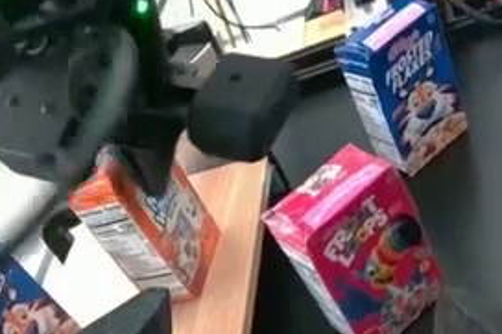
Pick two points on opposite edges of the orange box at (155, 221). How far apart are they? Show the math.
Physical size: about 7.8 cm
Edge pixels: (113, 258), (193, 189)
Size in the image = sqrt((193 - 113)^2 + (258 - 189)^2) = 106 px
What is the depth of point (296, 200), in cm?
34.4
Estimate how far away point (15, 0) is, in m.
0.215
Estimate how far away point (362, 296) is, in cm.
36.4
